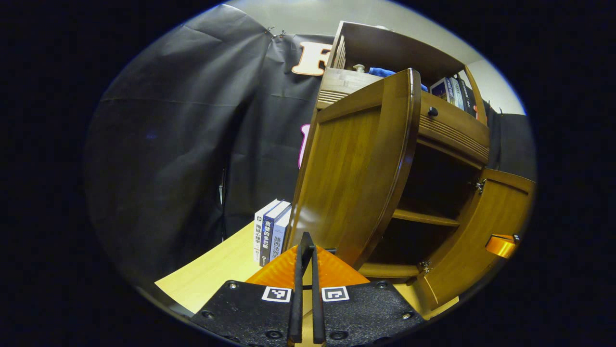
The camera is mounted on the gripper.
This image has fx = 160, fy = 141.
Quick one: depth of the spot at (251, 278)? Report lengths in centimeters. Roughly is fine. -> 7 cm
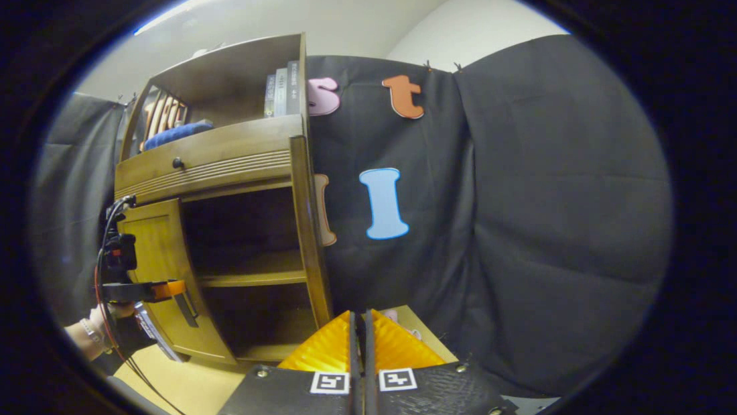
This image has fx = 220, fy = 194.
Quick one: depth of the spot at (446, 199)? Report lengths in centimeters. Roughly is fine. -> 84 cm
